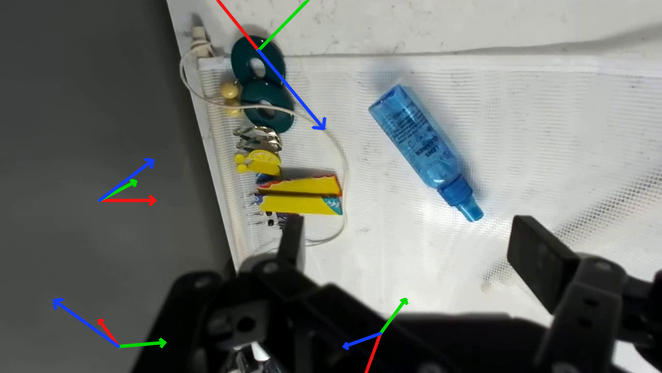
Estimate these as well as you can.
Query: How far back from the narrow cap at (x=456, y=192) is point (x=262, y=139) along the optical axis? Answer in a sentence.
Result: Along the optical axis, point (x=262, y=139) is offset behind the narrow cap at (x=456, y=192) by 85 millimetres.
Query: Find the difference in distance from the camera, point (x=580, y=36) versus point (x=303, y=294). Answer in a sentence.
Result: Depth-wise, point (x=580, y=36) exceeds point (x=303, y=294) by 138 millimetres.
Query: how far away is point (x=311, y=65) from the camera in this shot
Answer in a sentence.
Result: The depth at point (x=311, y=65) is 326 millimetres.
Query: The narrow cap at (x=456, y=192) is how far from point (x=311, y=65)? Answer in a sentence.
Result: From point (x=311, y=65) to the narrow cap at (x=456, y=192) it is 160 millimetres.
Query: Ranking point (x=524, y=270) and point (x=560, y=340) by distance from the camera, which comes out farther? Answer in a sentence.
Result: Comparing how far point (x=524, y=270) and point (x=560, y=340) are from the camera, the farther is point (x=524, y=270).
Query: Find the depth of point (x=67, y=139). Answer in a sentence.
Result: The z-distance from the camera to point (x=67, y=139) is 334 millimetres.
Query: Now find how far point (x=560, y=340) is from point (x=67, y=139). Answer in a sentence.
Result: The estimated distance from point (x=560, y=340) to point (x=67, y=139) is 387 millimetres.
